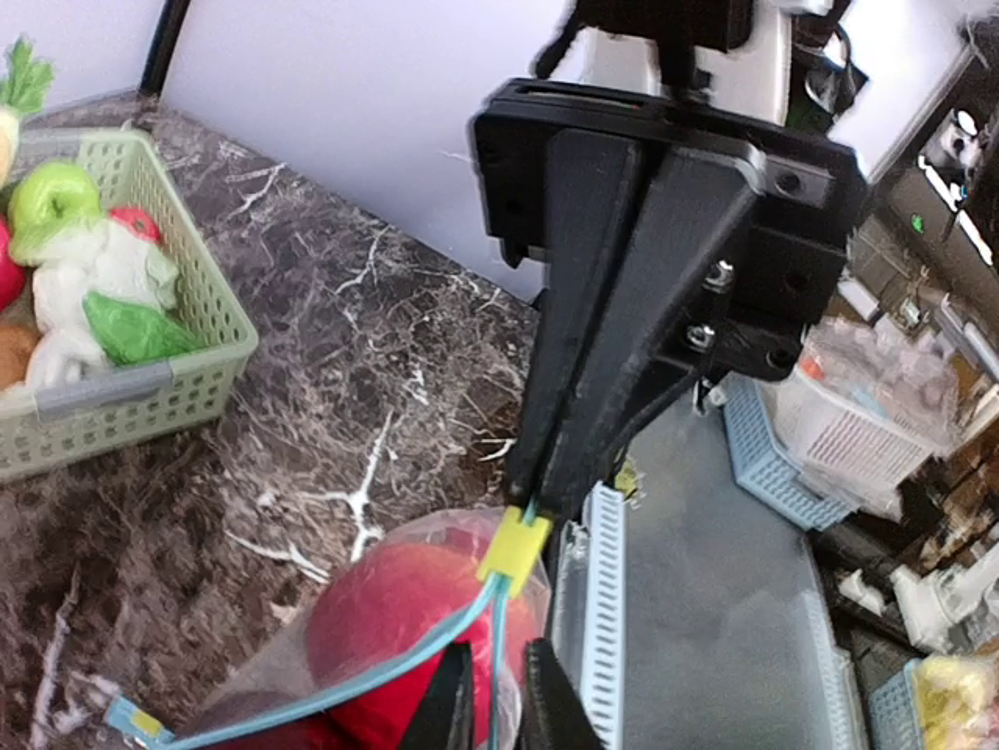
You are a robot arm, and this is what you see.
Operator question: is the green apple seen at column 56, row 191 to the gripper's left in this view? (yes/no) yes
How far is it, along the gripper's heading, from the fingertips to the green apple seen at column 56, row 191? The forward offset of the green apple seen at column 56, row 191 from the gripper's fingertips along the approach axis is 9.1 in.
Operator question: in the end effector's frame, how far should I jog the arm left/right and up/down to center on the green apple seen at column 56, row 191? In gripper coordinates, pointing the fingers straight at the green apple seen at column 56, row 191 calls for a shift of 11.6 in left and 3.7 in up.
